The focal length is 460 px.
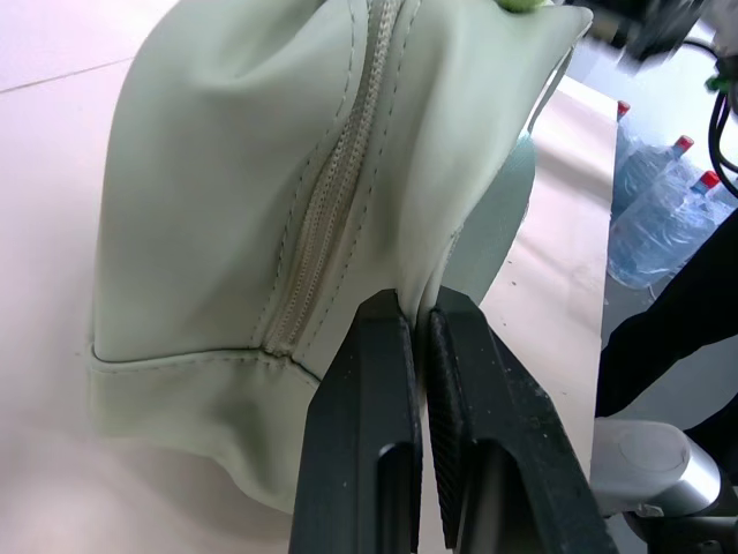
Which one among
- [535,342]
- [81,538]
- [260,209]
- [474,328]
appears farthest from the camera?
[535,342]

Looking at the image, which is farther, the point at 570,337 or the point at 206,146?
the point at 570,337

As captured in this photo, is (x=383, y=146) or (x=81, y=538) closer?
(x=383, y=146)

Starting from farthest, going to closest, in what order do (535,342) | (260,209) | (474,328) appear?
(535,342), (260,209), (474,328)

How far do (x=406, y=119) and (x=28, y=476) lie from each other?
0.494 ft

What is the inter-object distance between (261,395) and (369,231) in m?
0.054

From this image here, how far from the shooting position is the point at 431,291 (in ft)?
0.266

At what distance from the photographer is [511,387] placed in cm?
6.4

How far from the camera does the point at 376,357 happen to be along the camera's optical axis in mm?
67

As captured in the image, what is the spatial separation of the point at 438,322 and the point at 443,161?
29 millimetres

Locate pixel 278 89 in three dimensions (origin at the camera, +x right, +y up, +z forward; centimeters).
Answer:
(-1.7, 3.5, 8.3)

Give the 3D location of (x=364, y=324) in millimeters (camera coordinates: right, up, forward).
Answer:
(-1, -7, 73)

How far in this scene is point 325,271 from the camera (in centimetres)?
10.5

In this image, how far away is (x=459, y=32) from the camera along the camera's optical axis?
0.085m

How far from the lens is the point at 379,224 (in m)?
0.096

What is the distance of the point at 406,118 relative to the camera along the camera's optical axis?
0.089 m

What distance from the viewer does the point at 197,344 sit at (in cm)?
10.9

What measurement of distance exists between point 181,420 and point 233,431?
1.4 cm

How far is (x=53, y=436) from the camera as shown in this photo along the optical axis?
13.9 cm

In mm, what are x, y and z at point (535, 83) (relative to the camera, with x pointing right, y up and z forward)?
(33, 39, 91)

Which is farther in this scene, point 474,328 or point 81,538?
point 81,538

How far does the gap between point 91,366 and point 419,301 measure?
84 millimetres

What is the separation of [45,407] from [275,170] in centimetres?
11.6
